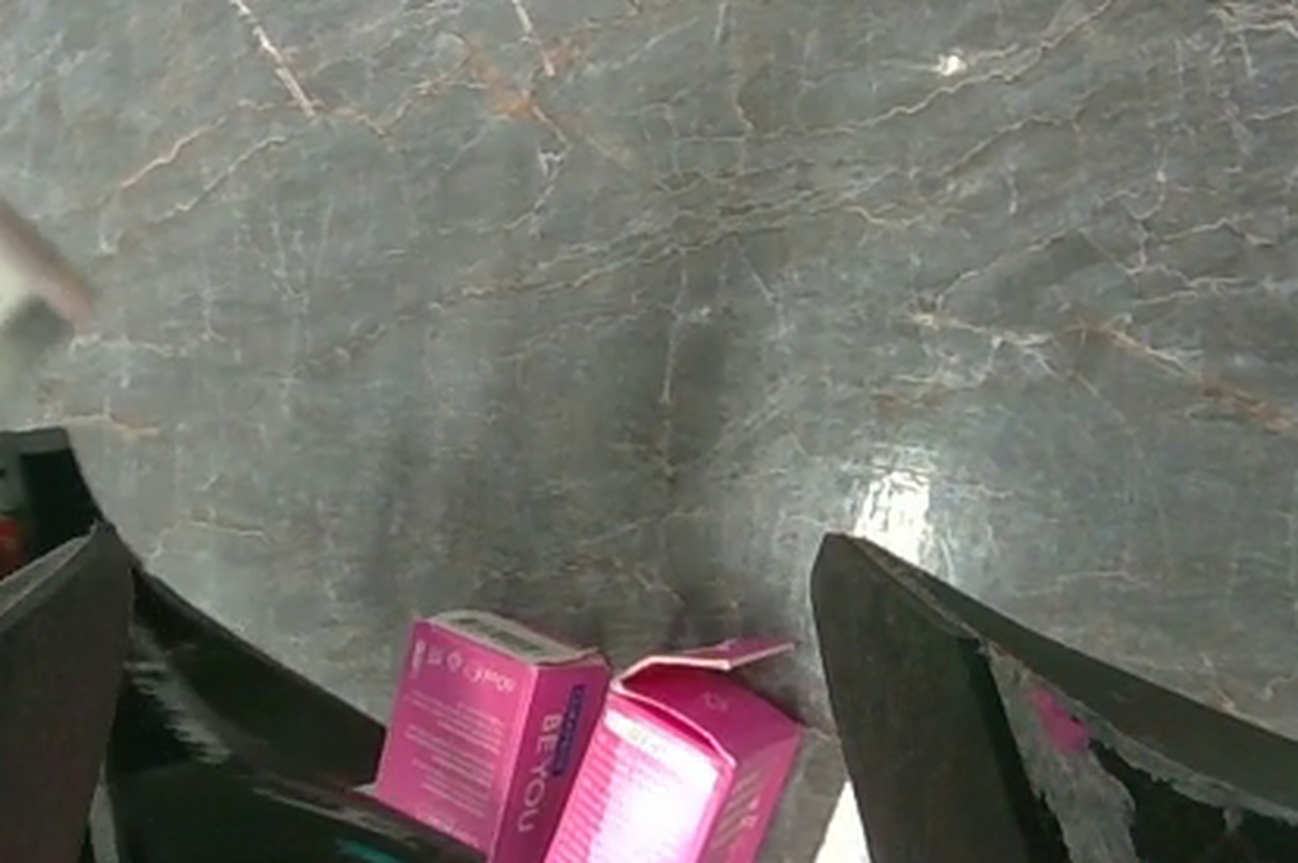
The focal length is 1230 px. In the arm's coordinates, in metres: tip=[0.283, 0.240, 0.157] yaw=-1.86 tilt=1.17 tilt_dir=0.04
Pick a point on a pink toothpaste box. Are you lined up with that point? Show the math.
Pink toothpaste box: pixel (689, 761)
Going straight down, the gripper lands at: (880, 591)
Error right in the image ≈ -0.027 m
Error up in the image ≈ -0.033 m
Image right, in the arm's axes = (cos(yaw), sin(yaw)) = (cos(-1.86), sin(-1.86)) = (-0.285, -0.958)
Image up, in the arm's axes = (-sin(yaw), cos(yaw)) = (0.958, -0.285)
Move = error right × image right + error up × image up = -0.027 × (-0.285, -0.958) + (-0.033) × (0.958, -0.285) = (-0.024, 0.035) m
Goal = tip + move = (0.283, 0.240) + (-0.024, 0.035) = (0.259, 0.275) m
Distance to move = √((-0.024)² + 0.035²) = 0.042 m
Lined up (within 0.02 m)? 0.042 ≥ 0.02, so no
